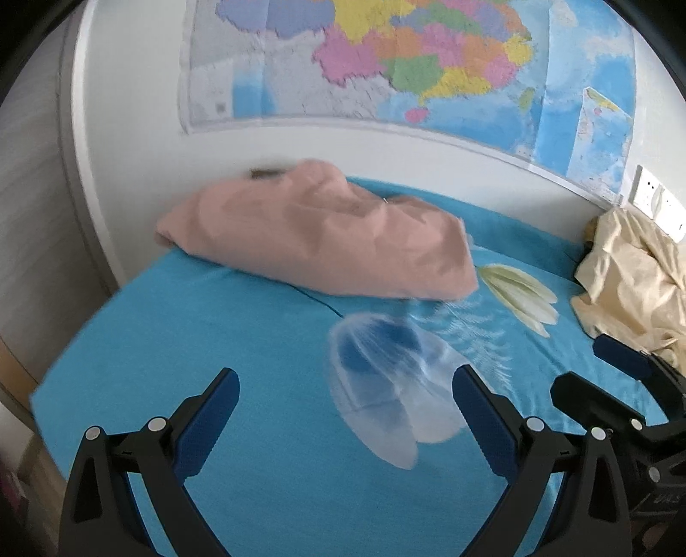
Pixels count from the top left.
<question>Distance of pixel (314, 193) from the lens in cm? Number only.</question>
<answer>35.2</answer>
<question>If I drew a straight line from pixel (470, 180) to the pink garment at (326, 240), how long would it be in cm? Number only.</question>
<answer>29.4</answer>
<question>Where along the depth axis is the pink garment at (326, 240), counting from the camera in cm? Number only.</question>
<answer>25.1</answer>
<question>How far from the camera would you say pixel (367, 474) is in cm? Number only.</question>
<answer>14.6</answer>
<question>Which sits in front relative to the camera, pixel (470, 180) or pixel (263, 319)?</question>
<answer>pixel (263, 319)</answer>
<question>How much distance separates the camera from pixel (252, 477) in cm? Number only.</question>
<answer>13.7</answer>
